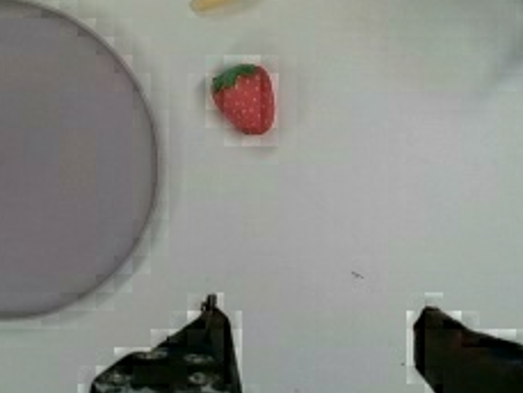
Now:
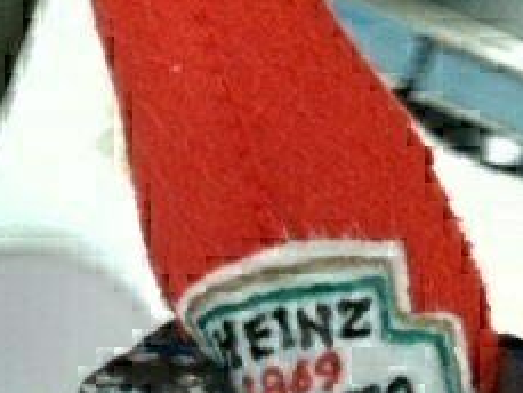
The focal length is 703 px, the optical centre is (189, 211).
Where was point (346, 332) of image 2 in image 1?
out of view
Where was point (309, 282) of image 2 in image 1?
out of view
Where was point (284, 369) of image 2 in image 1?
out of view
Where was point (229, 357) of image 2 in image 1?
moved
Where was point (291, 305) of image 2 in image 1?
out of view
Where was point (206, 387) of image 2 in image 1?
on the gripper
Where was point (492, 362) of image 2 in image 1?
on the gripper
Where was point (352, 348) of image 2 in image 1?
out of view
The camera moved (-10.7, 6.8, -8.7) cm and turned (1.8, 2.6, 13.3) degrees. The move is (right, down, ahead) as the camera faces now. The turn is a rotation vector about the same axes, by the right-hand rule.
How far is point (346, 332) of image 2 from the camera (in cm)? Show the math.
Same point in image 1: out of view, so can't triangulate
Depth ≈ 12.8 cm
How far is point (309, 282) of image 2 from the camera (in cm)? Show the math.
Same point in image 1: out of view, so can't triangulate
Depth ≈ 12.9 cm
